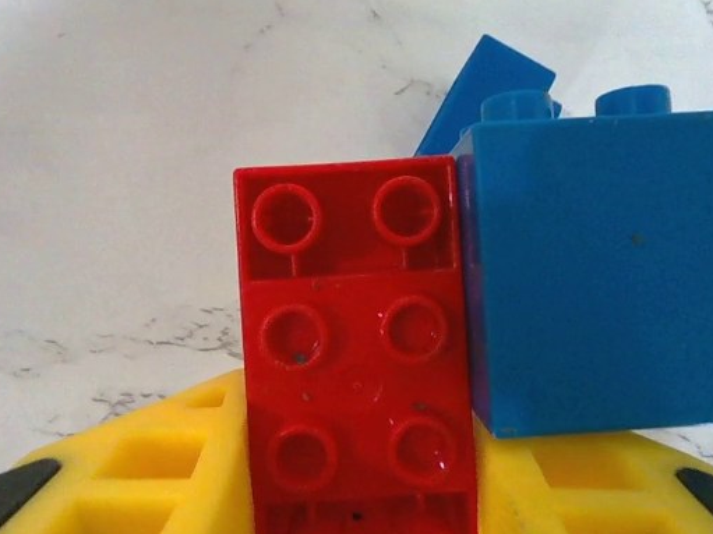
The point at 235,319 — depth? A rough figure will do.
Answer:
Approx. 15cm
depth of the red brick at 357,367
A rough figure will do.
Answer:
Approx. 7cm
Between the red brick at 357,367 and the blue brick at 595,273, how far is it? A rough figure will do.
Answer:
Approx. 3cm
